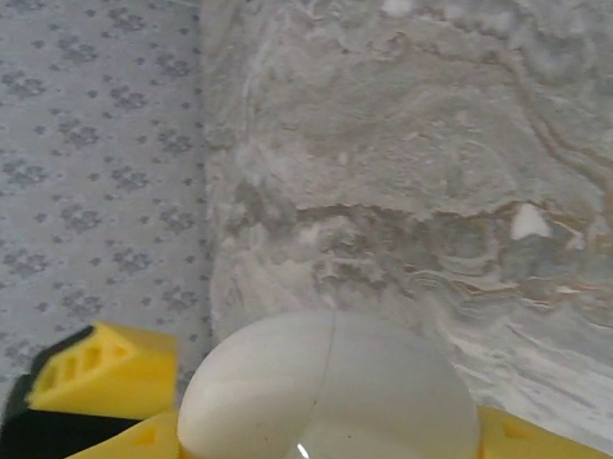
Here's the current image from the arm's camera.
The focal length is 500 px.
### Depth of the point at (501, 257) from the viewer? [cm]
25.6

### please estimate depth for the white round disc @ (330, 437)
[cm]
7.1

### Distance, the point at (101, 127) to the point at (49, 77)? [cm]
8.8

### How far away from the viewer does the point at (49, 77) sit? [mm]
678

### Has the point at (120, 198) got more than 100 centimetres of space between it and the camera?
no

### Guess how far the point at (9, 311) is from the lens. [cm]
62.6

